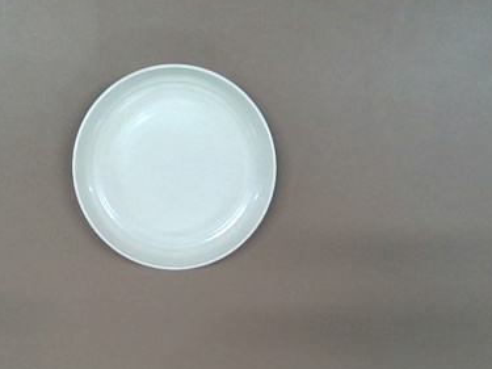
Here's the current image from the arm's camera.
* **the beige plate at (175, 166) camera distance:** 514mm.
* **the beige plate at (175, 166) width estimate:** 198mm.
